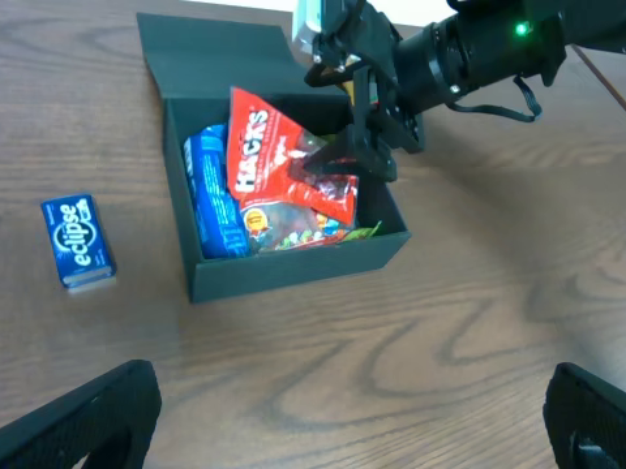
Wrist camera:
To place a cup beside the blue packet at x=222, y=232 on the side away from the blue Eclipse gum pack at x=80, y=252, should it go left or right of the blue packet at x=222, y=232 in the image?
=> right
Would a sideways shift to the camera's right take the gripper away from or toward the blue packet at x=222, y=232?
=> away from
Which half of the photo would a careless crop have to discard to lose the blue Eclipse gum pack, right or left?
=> left
